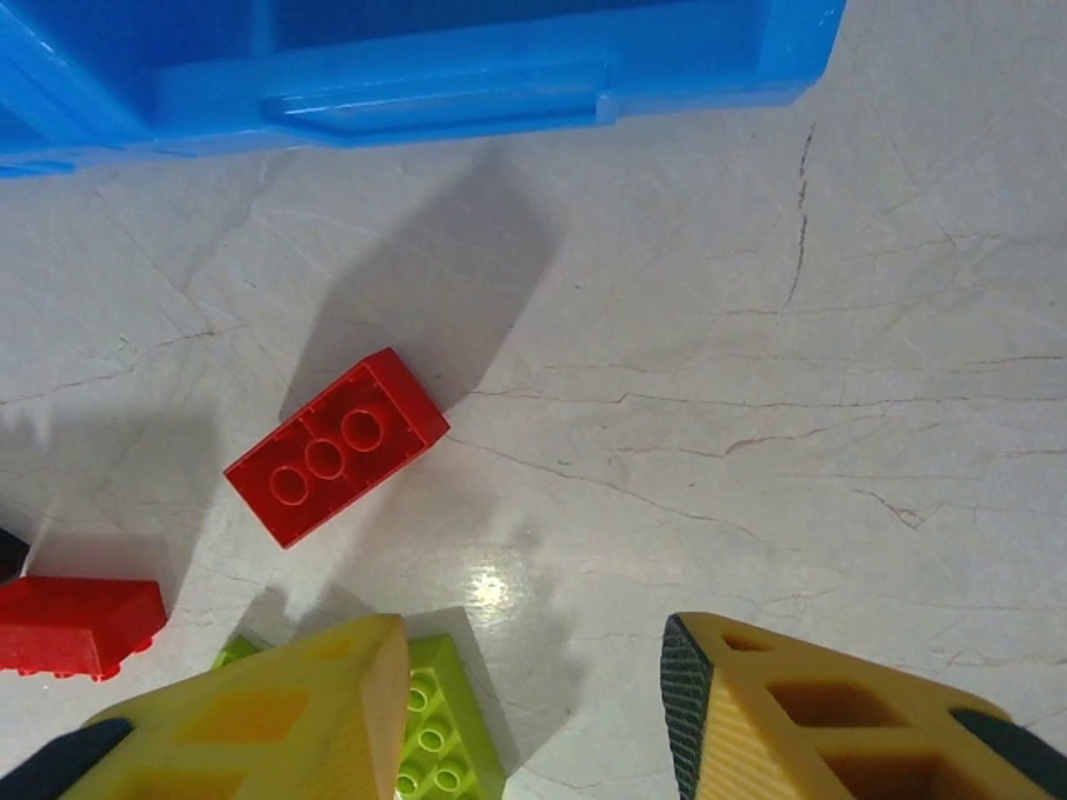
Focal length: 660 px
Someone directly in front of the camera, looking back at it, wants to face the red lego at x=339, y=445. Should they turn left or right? right
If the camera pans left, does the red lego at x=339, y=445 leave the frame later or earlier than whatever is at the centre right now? later
